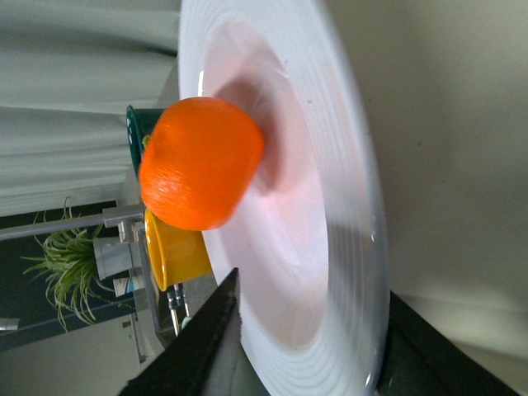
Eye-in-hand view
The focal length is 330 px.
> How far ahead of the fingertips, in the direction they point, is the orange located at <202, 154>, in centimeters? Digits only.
7.0
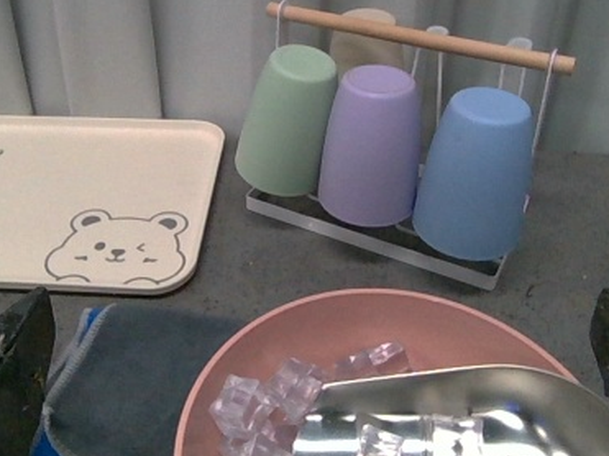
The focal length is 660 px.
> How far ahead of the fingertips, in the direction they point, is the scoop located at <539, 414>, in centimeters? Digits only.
12.3
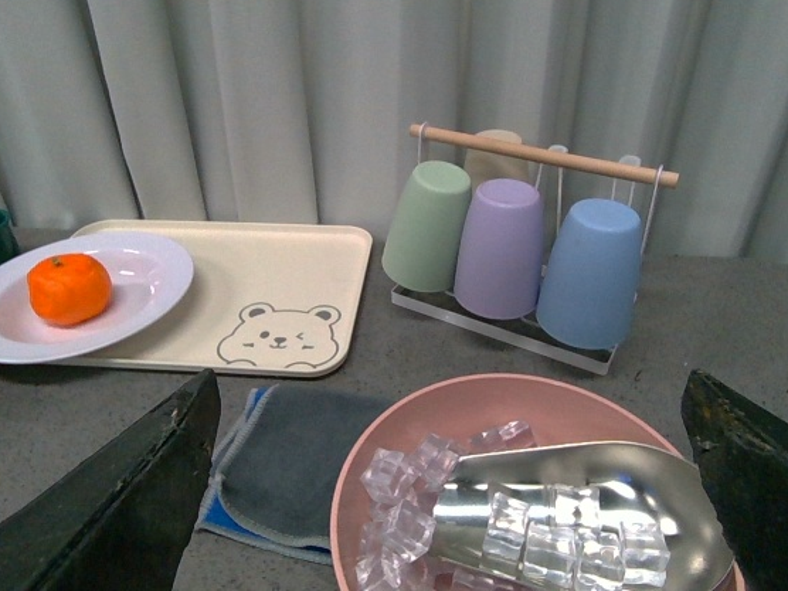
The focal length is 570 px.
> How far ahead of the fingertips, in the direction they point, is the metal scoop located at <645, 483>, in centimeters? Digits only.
12.0
